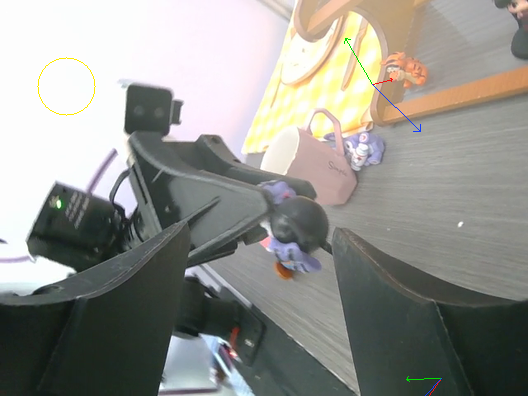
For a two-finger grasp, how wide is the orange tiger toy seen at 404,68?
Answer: 1.1 in.
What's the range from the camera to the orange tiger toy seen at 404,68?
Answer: 13.7 in.
